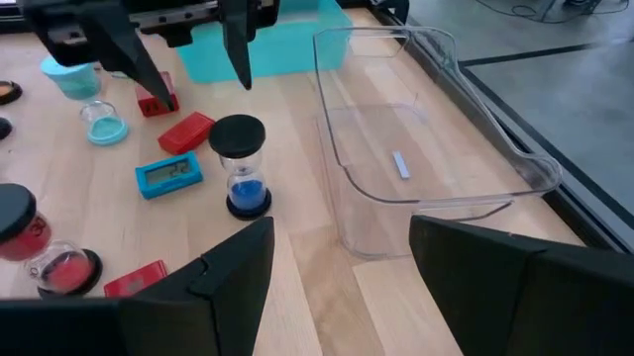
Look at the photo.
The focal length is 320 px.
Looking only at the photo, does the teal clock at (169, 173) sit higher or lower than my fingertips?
In the photo, the teal clock at (169, 173) appears higher than the fingertips.
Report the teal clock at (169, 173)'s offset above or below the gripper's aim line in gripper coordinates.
In gripper coordinates, the vertical correction needed to align with the teal clock at (169, 173) is 0.062 meters down.
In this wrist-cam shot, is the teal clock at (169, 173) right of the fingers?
no
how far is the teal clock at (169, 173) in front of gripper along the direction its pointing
Along where the gripper points, the separation between its tips and the teal clock at (169, 173) is 0.226 meters.
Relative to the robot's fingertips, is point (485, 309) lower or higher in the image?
Point (485, 309) is lower in the image.
